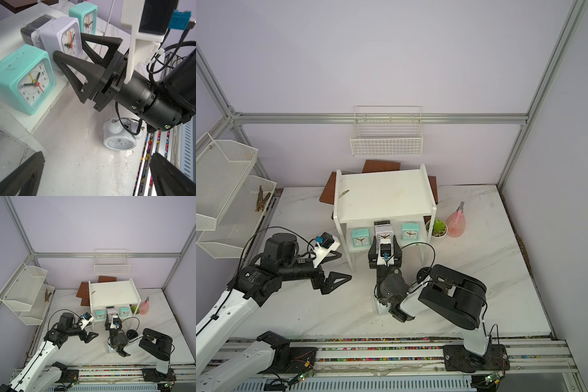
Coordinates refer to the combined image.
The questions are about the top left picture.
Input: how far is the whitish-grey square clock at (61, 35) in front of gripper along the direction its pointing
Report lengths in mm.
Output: 103 mm.
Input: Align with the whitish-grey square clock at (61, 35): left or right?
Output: Left.
